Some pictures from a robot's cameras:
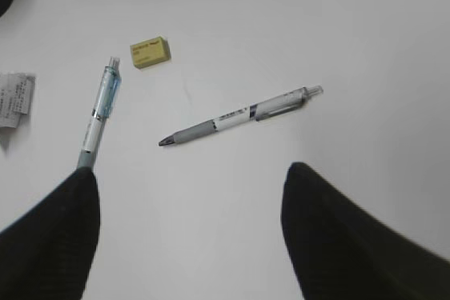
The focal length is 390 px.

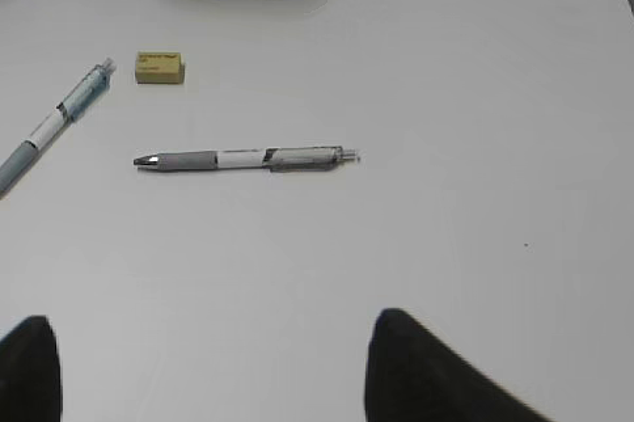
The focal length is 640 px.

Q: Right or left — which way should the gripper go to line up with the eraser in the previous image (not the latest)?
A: Left.
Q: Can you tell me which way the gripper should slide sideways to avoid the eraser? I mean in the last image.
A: Right.
